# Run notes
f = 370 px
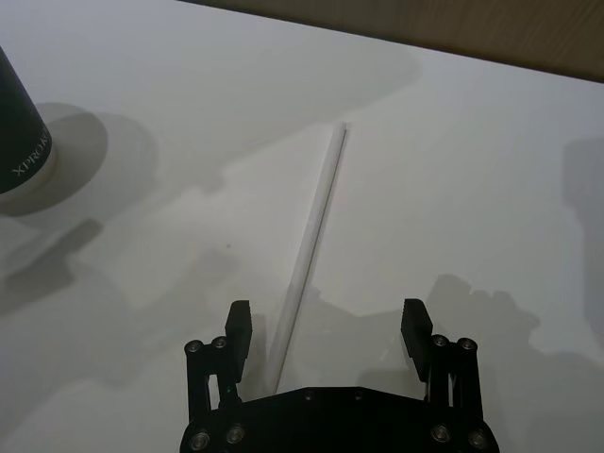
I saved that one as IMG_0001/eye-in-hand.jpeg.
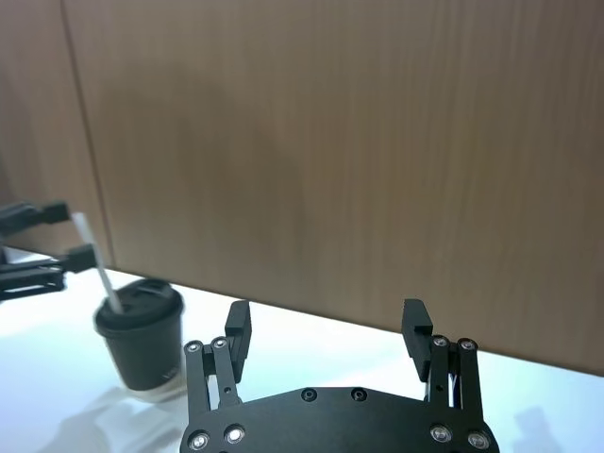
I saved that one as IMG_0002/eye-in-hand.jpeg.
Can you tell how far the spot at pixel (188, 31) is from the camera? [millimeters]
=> approx. 424 mm
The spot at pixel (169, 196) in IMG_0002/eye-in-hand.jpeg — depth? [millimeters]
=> approx. 545 mm
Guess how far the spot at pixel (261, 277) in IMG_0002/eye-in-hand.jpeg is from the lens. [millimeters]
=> approx. 546 mm
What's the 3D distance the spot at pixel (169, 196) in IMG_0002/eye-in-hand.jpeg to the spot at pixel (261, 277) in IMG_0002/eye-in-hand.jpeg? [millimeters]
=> approx. 181 mm
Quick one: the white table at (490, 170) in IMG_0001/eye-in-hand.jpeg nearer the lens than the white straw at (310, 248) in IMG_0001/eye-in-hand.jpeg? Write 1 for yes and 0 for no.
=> 0
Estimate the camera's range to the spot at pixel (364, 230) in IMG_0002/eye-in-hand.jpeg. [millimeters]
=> approx. 447 mm
